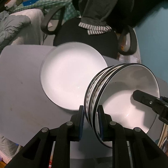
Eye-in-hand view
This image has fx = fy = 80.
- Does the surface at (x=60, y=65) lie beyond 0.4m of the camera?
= No.
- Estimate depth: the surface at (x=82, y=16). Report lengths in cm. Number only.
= 49.9
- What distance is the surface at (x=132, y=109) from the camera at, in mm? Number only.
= 125
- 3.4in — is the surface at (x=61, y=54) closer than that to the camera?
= No.
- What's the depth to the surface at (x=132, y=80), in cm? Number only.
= 11.6
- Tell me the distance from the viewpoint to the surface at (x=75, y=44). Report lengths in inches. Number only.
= 8.1
